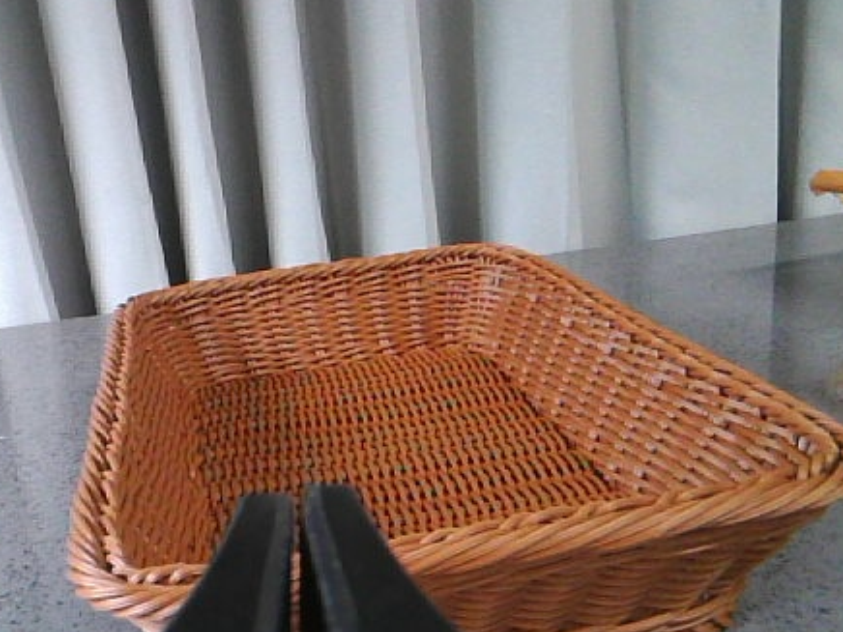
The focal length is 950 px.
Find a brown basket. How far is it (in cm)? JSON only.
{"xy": [579, 478], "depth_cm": 39.9}
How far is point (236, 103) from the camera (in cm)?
74.1
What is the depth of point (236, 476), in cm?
43.5
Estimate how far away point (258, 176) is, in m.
0.77
